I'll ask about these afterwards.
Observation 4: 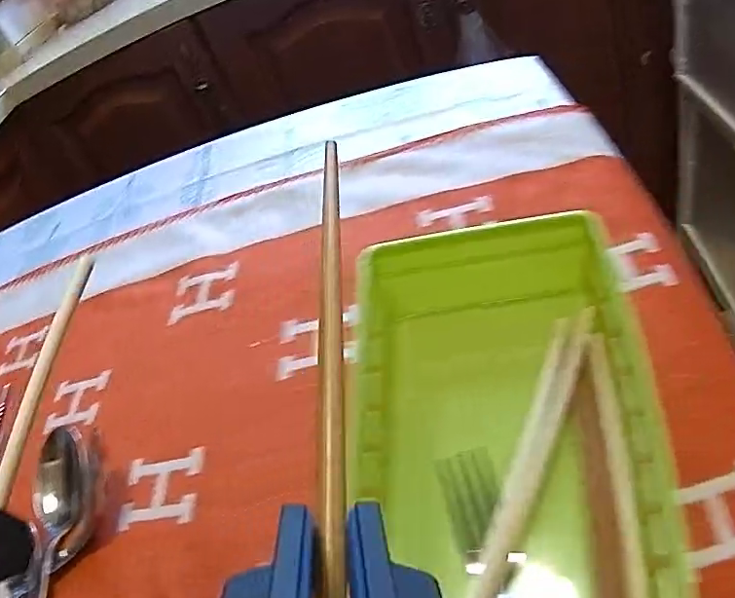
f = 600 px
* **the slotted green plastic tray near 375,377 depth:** 262 mm
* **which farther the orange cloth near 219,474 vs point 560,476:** the orange cloth near 219,474
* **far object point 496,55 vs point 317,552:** point 496,55
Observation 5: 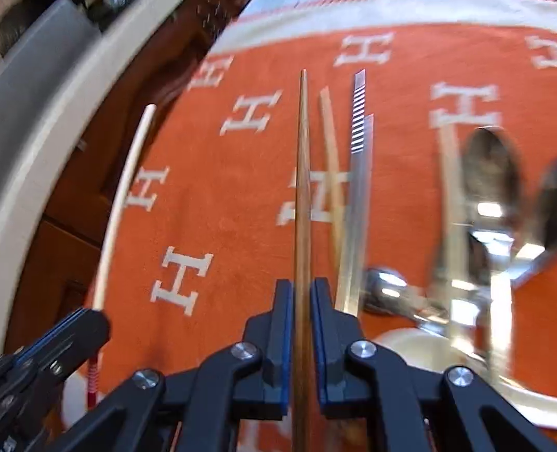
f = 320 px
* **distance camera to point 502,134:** 158 mm
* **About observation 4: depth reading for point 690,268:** 291 mm
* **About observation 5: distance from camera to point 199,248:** 222 mm
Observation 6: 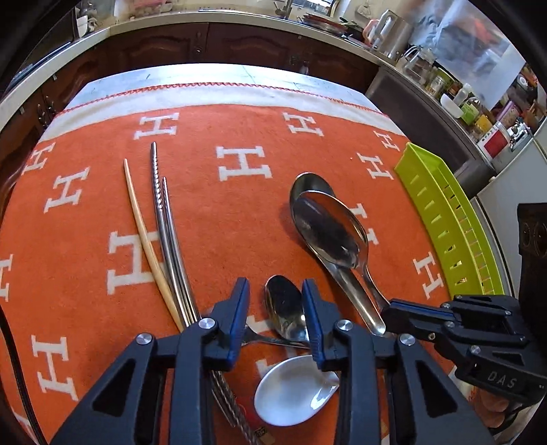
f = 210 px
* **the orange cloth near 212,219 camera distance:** 144 mm
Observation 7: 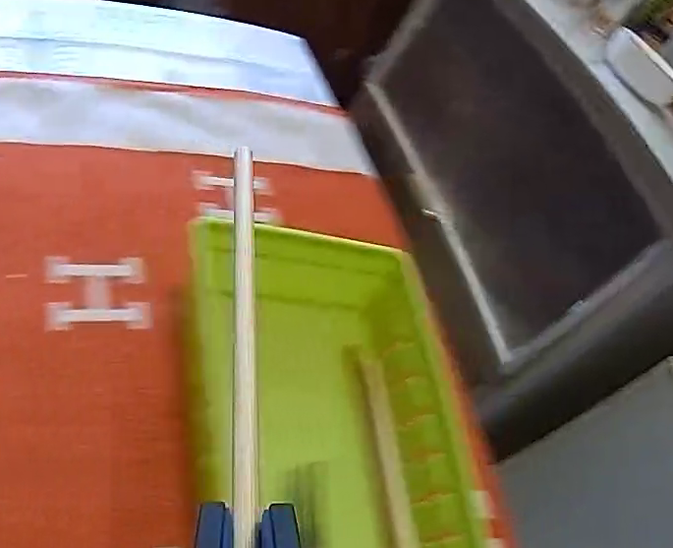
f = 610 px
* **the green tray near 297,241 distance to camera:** 301 mm
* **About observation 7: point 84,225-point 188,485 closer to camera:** point 188,485
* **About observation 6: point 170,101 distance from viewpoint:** 205 mm
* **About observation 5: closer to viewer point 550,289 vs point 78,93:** point 550,289
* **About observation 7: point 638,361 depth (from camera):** 663 mm
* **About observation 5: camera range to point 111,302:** 242 mm
